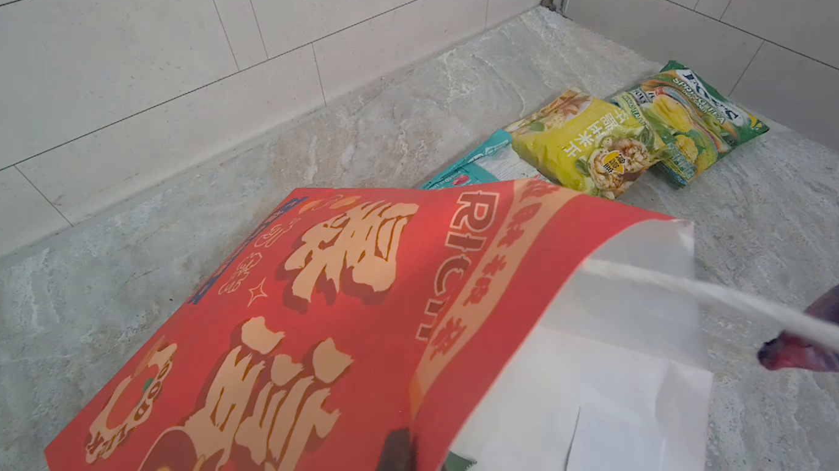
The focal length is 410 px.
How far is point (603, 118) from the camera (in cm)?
46.7
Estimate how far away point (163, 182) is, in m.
0.46
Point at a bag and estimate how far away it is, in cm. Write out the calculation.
Pixel: (702, 124)
Edge pixels: (658, 72), (721, 156)
Span in the image = √((721 - 658)² + (156 - 72)²) = 105 px
True span ≈ 13.3 cm
Distance = focal length · true span / span in the image = 410 · 13.3 / 105 = 51.9 cm
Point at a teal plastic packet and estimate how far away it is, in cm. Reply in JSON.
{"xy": [491, 163], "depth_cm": 45.9}
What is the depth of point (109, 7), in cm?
37.6
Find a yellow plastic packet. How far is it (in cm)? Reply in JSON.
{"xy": [589, 142], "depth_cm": 44.9}
